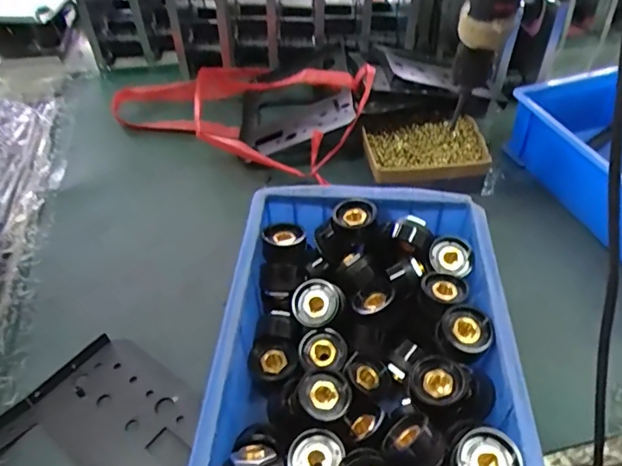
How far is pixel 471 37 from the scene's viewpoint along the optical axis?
37.1 centimetres

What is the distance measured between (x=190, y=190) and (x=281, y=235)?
0.22 metres

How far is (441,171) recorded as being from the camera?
544 mm

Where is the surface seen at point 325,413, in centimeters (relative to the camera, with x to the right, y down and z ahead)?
(1.0, 12.6, 34.7)

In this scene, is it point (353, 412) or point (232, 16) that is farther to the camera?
point (232, 16)

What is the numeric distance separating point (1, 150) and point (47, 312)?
27.6 cm

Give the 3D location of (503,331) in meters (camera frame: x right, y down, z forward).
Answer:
(0.136, 0.069, 0.344)

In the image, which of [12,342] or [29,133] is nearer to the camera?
[12,342]

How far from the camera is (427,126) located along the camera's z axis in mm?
604

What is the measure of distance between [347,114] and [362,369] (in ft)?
1.02

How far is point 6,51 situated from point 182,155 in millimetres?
428

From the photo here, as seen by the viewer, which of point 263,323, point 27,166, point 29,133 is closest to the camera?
point 263,323

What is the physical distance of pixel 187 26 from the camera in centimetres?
75.2

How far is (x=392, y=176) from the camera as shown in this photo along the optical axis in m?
0.53

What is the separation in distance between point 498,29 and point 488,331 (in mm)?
222

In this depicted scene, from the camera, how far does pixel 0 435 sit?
0.38 m

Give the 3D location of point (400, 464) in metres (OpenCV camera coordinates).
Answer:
(0.057, 0.148, 0.315)

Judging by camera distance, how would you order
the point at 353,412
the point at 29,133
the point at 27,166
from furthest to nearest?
the point at 29,133 > the point at 27,166 > the point at 353,412

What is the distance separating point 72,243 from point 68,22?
0.43 meters

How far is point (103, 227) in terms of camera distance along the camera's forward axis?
576 mm

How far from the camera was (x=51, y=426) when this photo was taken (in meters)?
0.39

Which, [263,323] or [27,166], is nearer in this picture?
[263,323]

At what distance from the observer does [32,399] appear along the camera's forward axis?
1.305ft
